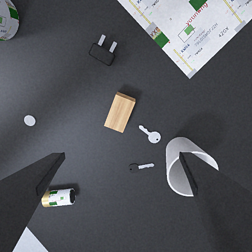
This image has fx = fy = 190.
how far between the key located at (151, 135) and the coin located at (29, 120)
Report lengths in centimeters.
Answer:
Around 24.5 cm.
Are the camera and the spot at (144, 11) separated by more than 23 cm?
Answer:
yes
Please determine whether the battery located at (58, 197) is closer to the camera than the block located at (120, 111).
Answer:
no
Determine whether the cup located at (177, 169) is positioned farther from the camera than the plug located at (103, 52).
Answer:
yes
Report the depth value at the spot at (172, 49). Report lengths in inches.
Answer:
13.5 in from the camera.
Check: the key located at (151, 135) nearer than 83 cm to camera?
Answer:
yes
